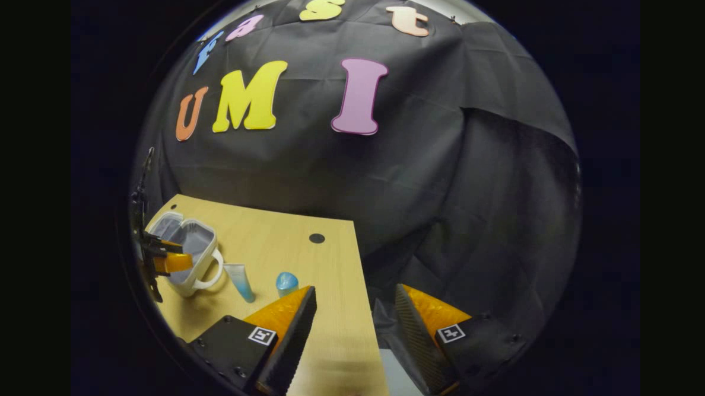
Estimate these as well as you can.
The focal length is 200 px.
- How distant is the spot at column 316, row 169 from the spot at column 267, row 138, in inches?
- approx. 9 inches
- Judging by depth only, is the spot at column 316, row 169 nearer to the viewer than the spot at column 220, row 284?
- no
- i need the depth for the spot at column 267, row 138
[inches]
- approx. 25 inches
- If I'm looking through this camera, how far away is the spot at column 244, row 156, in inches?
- approx. 26 inches
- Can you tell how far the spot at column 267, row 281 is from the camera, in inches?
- approx. 17 inches
